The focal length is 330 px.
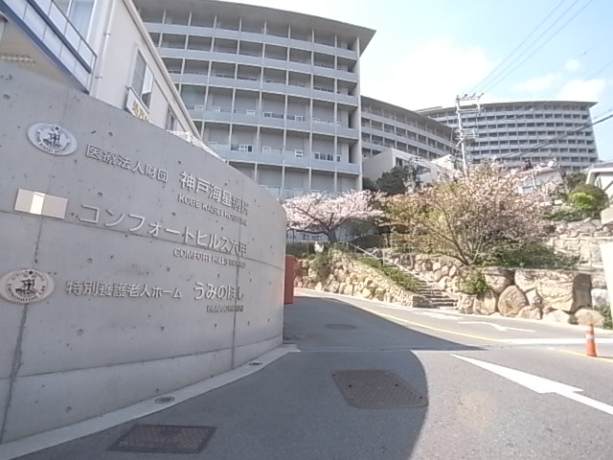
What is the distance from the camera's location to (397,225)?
21203mm

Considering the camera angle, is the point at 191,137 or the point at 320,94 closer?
the point at 191,137

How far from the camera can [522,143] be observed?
58.6m

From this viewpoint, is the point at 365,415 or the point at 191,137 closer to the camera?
the point at 365,415

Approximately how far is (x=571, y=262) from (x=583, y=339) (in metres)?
7.43

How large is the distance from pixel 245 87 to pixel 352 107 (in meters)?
11.5

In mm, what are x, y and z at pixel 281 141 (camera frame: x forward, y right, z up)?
(33656, -2557, 8926)

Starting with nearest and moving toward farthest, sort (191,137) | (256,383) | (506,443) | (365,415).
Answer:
1. (506,443)
2. (365,415)
3. (256,383)
4. (191,137)

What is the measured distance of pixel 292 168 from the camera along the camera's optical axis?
105ft

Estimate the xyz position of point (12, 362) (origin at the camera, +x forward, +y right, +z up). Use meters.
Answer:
(2.84, -2.49, -1.13)

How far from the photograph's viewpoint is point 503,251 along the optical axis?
1497 centimetres

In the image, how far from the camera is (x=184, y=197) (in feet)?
14.2

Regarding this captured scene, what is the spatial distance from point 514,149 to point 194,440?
209 feet

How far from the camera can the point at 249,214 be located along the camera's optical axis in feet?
18.5

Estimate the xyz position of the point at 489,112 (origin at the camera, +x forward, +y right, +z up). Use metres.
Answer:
(61.22, 33.61, 21.50)

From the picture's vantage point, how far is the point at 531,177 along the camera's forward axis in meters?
20.3

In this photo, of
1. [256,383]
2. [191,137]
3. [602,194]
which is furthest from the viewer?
[602,194]

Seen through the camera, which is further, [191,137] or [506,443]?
[191,137]

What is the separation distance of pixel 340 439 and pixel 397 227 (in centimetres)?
2000

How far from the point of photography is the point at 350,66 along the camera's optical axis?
1517 inches

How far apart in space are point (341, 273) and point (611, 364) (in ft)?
53.7

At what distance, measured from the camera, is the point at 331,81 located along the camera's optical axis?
36781 mm

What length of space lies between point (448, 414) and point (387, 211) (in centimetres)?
1943
